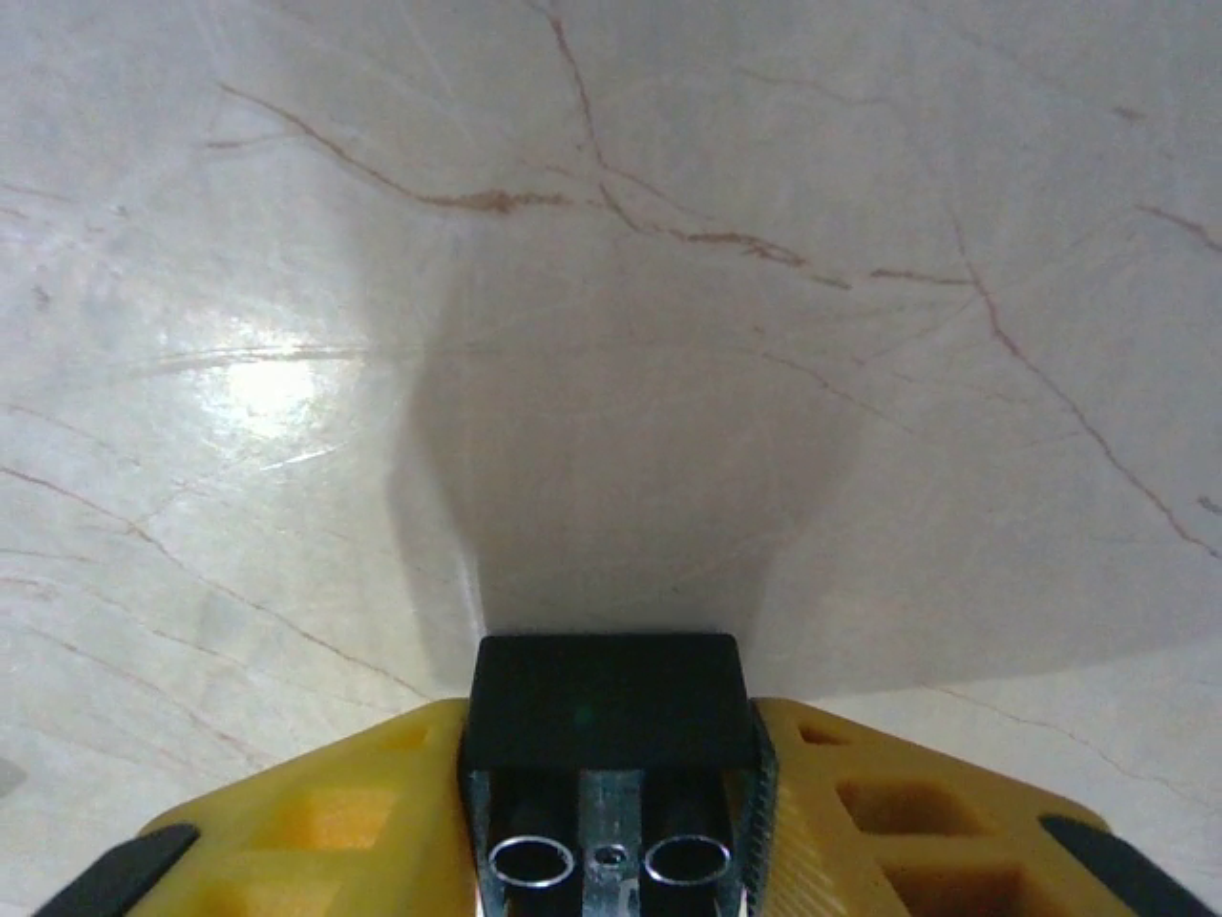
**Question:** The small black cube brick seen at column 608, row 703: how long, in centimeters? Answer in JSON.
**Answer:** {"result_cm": 3.1}

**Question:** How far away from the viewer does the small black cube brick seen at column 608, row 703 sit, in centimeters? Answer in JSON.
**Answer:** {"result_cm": 8.4}

